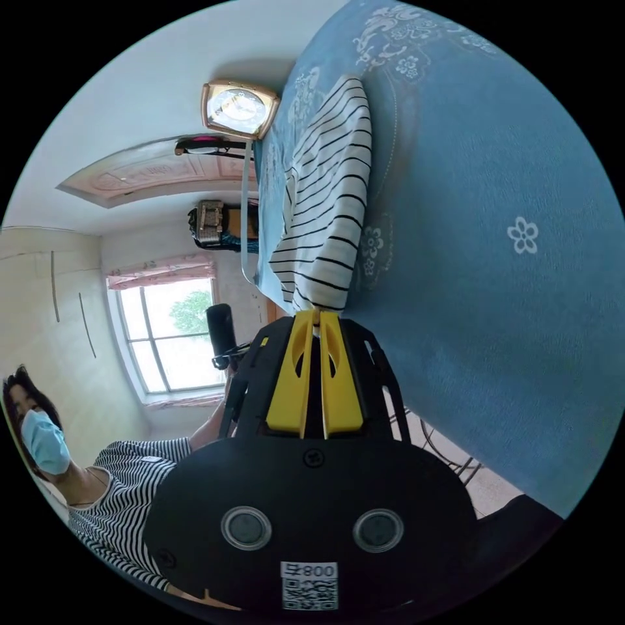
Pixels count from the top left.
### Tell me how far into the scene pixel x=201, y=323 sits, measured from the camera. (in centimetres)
450.0 centimetres.

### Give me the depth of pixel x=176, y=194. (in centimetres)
200.8 centimetres.

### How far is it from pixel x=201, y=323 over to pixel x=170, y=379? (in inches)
91.6 inches.

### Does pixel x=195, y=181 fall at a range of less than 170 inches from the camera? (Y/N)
Y.

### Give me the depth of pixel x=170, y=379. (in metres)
4.585 metres.

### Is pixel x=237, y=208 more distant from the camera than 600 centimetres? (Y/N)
N.

